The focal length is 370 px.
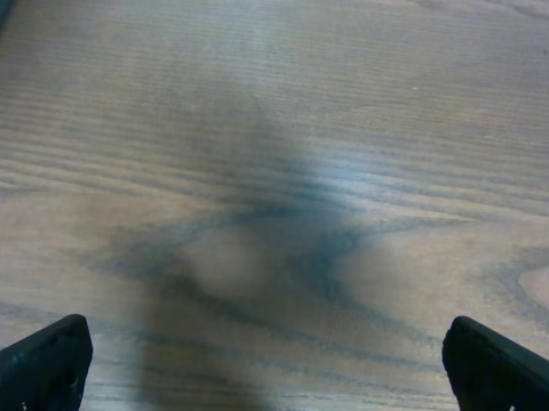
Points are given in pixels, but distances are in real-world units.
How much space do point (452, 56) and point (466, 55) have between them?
0.037ft

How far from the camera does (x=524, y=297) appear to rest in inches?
8.29

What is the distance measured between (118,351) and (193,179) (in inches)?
4.00

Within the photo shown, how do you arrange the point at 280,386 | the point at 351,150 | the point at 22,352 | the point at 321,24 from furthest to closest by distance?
the point at 321,24 → the point at 351,150 → the point at 280,386 → the point at 22,352

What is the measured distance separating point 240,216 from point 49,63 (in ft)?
0.563

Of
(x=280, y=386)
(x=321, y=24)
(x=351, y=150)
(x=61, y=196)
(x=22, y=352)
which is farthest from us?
(x=321, y=24)

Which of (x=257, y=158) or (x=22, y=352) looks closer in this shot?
(x=22, y=352)

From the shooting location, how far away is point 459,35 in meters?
0.287

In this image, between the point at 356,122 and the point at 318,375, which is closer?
the point at 318,375

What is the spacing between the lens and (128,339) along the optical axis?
0.186 meters

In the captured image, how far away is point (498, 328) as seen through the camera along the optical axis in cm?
20.3

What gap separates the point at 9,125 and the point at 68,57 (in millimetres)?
62

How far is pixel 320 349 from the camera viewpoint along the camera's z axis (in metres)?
0.192

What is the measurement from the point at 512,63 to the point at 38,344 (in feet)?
1.099

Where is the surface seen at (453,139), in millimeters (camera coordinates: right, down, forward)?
(119, -44, 249)

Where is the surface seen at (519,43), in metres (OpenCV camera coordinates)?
(0.189, -0.125, 0.289)

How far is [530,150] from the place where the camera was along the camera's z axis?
0.250 m

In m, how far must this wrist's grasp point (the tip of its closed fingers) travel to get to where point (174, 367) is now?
0.110

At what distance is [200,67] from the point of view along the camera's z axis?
0.838ft

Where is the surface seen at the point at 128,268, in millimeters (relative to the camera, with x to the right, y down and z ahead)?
(-80, 35, 199)

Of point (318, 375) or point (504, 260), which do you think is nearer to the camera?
point (318, 375)

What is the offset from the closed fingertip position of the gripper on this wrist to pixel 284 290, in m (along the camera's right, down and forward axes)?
(0.009, 0.012, 0.107)

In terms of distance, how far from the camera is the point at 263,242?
0.211m

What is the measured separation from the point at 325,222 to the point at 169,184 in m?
0.095

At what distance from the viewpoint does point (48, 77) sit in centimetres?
24.3

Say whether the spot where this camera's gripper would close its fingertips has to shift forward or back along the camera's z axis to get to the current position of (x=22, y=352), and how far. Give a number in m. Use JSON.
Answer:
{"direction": "back", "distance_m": 0.022}

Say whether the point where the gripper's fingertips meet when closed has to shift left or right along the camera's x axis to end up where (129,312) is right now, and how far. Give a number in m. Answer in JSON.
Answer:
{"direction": "left", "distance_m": 0.072}
